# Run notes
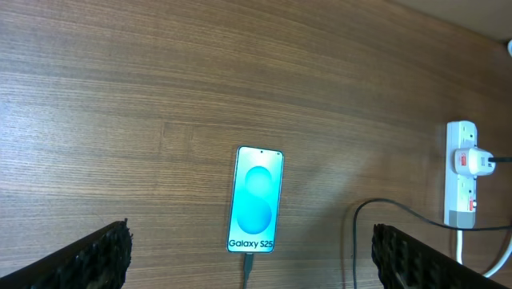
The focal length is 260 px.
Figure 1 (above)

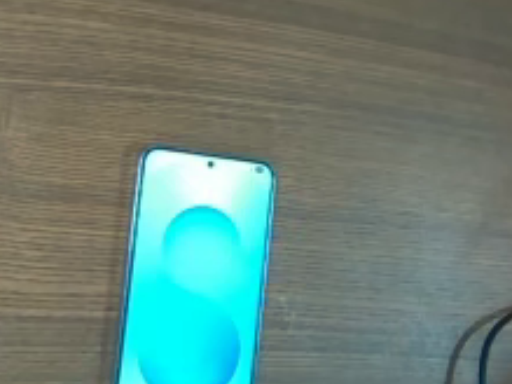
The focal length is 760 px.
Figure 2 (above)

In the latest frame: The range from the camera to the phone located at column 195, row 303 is 37.0cm.
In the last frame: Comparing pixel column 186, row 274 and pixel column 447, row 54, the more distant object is pixel column 447, row 54.
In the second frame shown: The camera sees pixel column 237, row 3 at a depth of 39.0cm.
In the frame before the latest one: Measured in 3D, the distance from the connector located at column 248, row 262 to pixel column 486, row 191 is 53.8cm.
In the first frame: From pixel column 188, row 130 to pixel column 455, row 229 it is 53.6cm.
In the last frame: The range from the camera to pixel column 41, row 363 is 34.8cm.
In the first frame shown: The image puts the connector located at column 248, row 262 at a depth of 36.4cm.
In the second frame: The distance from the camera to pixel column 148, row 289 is 36.2cm.
